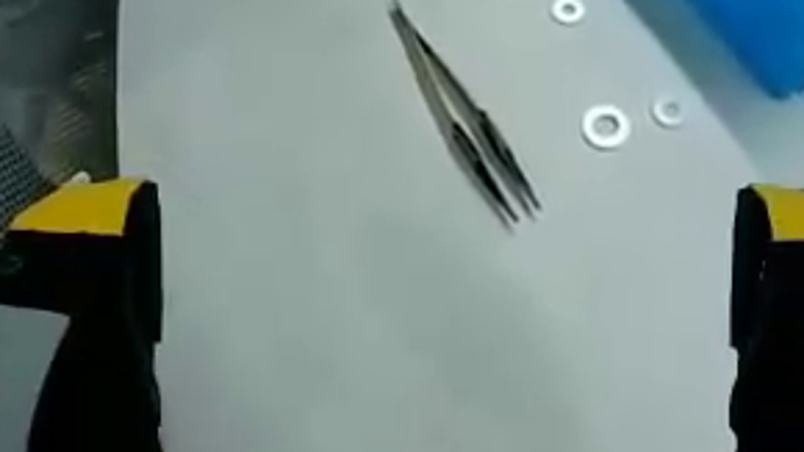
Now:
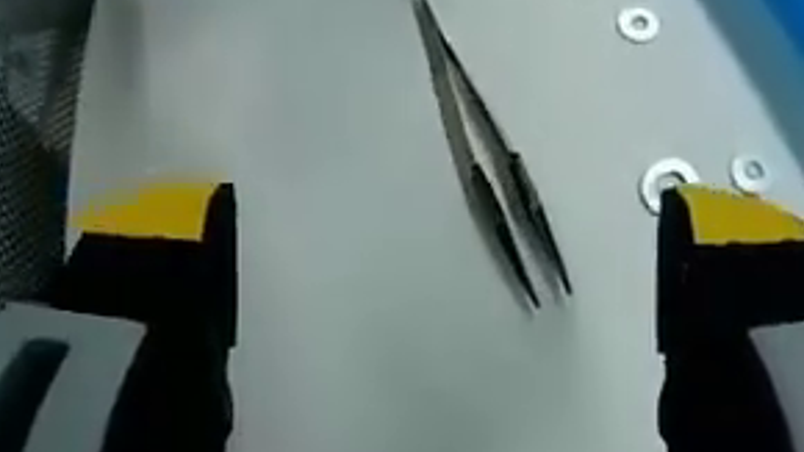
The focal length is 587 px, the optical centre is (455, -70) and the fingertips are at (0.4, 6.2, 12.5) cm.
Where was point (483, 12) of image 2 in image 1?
[444, 12]
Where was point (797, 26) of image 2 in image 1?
[697, 1]
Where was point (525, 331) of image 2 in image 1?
[507, 243]
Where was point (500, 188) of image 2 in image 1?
[475, 137]
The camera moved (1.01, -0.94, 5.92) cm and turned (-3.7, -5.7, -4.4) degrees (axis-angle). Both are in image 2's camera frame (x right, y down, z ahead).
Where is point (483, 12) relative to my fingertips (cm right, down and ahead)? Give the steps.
Match in image 1: (444, 12)
Lens distortion: small
Without the rotation = (444, 12) rotated by (3.7, 5.7, 4.4) degrees = (498, -25)
Parallax in y = -25 - 12 = -37 px
Pixels from centre = -25 - (-70) = 45 px
Depth = (focal length * move down - pixels from centre * move ahead) / parallax = (587 * (-0.94) - 45 * 5.92) / (-37) = (-551.78 - 266.4) / (-37) = -818.18 / (-37) = 22.1 cm
Right of the camera = (x - centre x) * depth / focal length = (483 - 455) * 22.1 / 587 = 1.1 cm
Down from the camera = (y - centre y) * depth / focal length = (12 - (-70)) * 22.1 / 587 = 3.1 cm
Offset = (right, down, depth) - fingertips = (1.1, 3.1, 22.1) - (0.4, 6.2, 12.5) = (0.7, -3.1, 9.6) cm
Between the fingers? no
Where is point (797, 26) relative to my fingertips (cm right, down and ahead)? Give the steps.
Match in image 1: (697, 1)
Lens distortion: too large to triangulate
Depth by eye ~ 19.3 cm
Right of the camera ~ 12.9 cm
Down from the camera ~ 3.6 cm
Offset = (right, down, depth) - fingertips = (12.9, 3.6, 19.3) - (0.4, 6.2, 12.5) = (12.5, -2.6, 6.8) cm
Between the fingers? no
